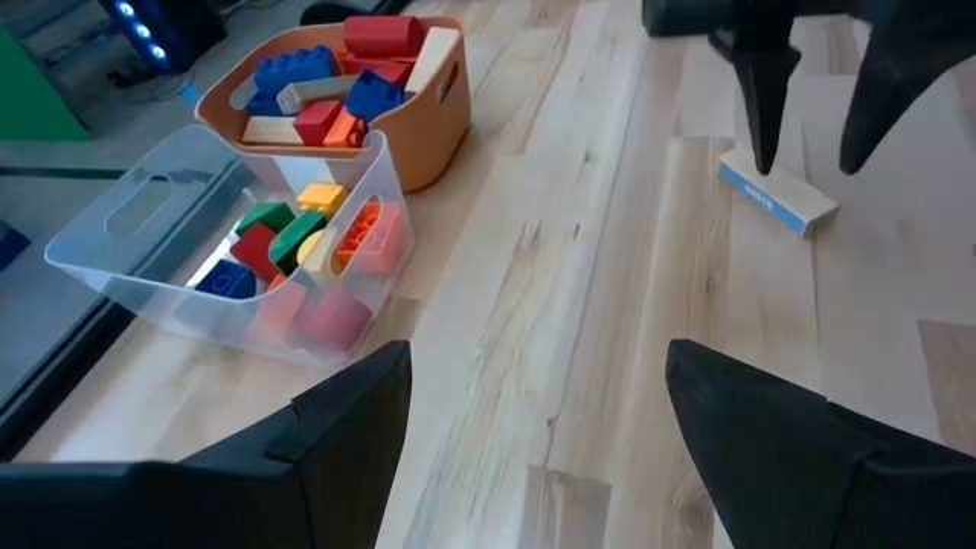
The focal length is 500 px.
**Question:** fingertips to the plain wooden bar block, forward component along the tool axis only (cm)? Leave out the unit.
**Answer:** 20.2

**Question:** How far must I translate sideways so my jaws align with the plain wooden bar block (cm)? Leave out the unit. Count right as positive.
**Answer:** 16.3

